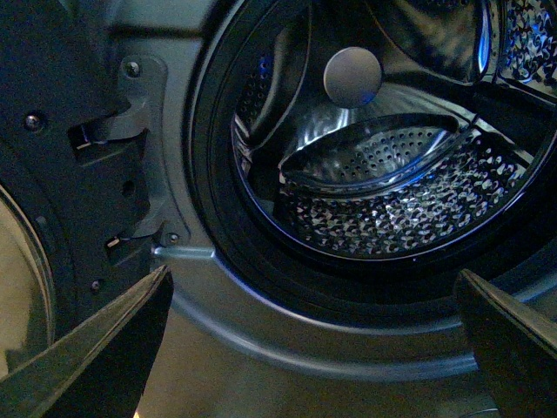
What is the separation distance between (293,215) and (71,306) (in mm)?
481

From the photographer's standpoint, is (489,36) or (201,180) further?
(489,36)

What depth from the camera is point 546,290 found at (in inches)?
13.35

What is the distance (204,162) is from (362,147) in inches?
20.80

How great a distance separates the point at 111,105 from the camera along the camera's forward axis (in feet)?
0.72

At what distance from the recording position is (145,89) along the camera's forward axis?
0.782 ft

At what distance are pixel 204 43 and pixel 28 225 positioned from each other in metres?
0.15

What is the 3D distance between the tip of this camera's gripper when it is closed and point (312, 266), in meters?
0.30

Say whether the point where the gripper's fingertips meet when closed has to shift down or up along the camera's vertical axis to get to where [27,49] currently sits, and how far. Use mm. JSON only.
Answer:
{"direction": "up", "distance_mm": 98}

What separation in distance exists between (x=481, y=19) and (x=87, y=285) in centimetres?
68.3

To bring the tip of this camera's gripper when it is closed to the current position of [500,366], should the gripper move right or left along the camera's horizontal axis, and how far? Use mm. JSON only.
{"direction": "right", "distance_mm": 41}

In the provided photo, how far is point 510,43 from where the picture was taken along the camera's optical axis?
0.57m

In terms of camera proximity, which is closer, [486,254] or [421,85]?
[486,254]

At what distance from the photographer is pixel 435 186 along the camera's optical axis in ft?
2.26

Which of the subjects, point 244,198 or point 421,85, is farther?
point 421,85

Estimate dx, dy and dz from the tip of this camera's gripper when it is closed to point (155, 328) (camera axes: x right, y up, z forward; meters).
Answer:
(-0.041, -0.011, -0.014)

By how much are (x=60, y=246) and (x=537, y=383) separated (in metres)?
0.23

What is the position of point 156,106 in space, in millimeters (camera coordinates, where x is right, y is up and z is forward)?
(-86, 76, 245)

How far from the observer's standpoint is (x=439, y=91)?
655 millimetres

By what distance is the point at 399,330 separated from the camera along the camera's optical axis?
37.3 centimetres

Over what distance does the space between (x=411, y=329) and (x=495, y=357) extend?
0.32 meters

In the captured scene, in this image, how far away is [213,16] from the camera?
8.32 inches

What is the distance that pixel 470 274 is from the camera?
9.4cm

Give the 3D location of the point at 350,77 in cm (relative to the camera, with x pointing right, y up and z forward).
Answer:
(13.0, 24.6, 62.1)

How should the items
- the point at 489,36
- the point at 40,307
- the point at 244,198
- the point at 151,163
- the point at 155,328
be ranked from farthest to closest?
the point at 489,36 > the point at 244,198 > the point at 151,163 > the point at 40,307 > the point at 155,328

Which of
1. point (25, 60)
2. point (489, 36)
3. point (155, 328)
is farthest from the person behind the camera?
point (489, 36)

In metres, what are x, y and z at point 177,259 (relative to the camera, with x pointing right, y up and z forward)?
(-0.093, -0.042, 0.321)
